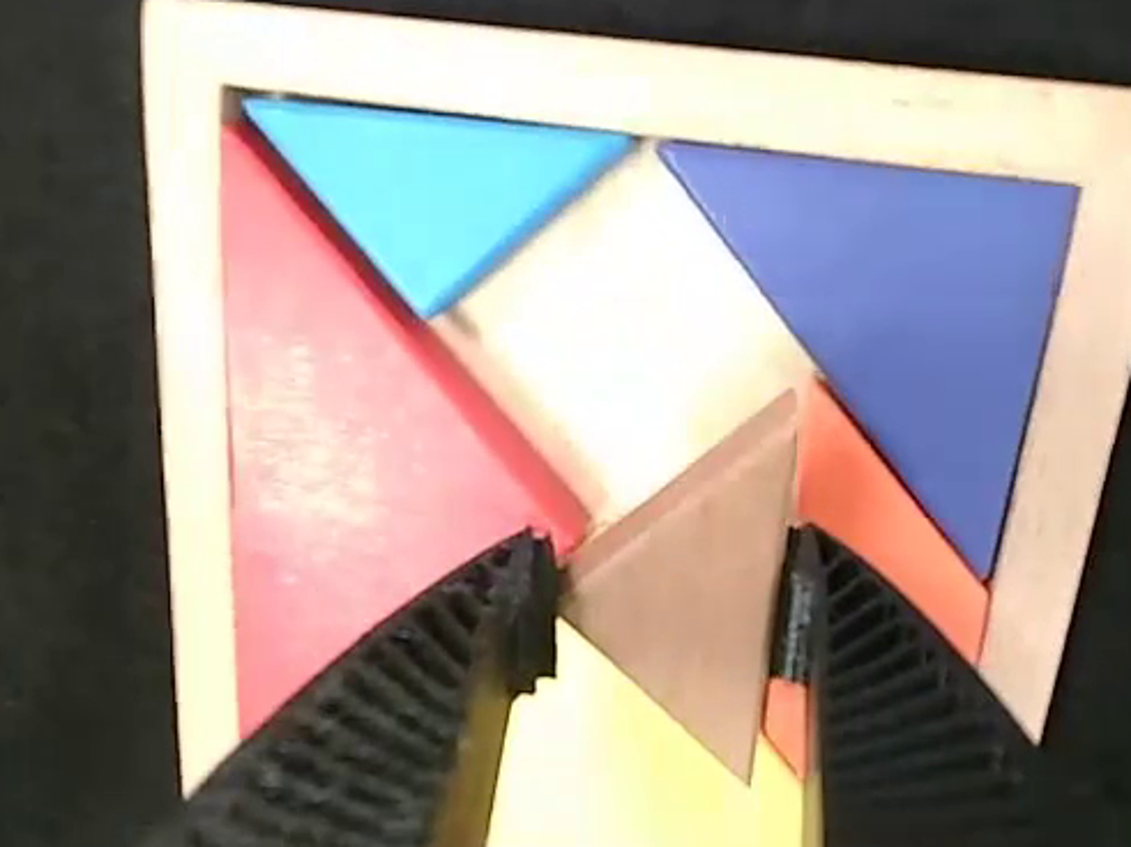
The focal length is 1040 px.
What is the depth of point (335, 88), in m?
0.136
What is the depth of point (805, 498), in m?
0.139
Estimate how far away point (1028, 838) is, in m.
0.085
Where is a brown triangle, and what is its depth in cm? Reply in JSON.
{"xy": [696, 585], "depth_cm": 11.8}
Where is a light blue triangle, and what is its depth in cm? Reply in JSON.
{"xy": [445, 178], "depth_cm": 13.5}
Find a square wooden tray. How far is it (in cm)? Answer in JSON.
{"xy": [673, 86], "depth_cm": 12.9}
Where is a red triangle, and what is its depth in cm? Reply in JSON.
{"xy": [339, 447], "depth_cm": 14.6}
